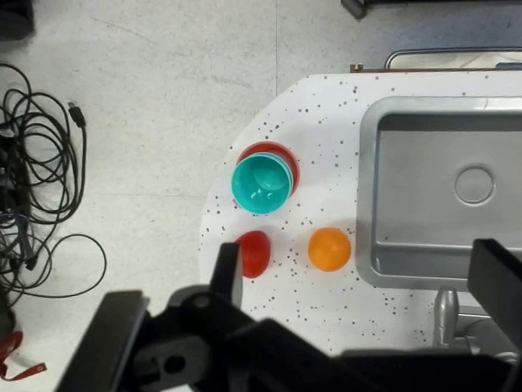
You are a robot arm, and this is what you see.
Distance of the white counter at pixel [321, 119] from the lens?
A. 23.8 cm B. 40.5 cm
B.
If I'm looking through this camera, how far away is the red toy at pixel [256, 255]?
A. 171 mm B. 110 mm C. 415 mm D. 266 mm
C.
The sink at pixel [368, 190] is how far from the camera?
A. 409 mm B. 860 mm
A.
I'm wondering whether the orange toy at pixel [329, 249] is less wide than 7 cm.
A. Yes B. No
A.
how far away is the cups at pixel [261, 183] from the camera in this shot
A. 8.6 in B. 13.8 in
B.
